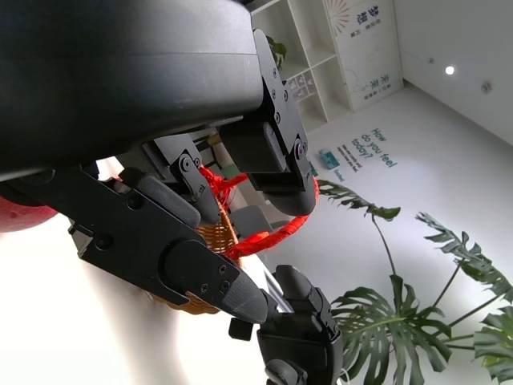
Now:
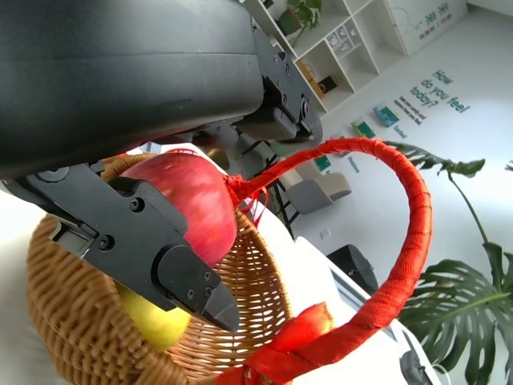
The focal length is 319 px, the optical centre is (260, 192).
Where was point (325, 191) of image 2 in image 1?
[267, 218]
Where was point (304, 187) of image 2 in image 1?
[248, 212]
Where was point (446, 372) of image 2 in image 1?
[348, 380]
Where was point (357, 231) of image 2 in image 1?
[291, 259]
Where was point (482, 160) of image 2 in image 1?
[398, 208]
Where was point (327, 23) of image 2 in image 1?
[289, 70]
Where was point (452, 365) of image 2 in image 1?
[355, 374]
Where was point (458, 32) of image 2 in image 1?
[395, 100]
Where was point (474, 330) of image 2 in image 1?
[374, 346]
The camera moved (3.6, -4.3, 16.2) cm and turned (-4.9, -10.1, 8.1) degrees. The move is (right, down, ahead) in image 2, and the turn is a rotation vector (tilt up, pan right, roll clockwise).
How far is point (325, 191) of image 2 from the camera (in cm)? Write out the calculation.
In image 1: (267, 218)
Lens distortion: small
Without the rotation = (267, 218) rotated by (4.9, 10.1, -8.1) degrees = (326, 186)
Disparity in y = 186 − 191 = -5 px, too small to triangulate
Depth ≈ 291.6 cm
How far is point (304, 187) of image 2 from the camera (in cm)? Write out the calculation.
In image 1: (248, 212)
Lens distortion: small
Without the rotation = (248, 212) rotated by (4.9, 10.1, -8.1) degrees = (305, 182)
Disparity in y = 182 − 187 = -5 px, too small to triangulate
Depth ≈ 284.6 cm
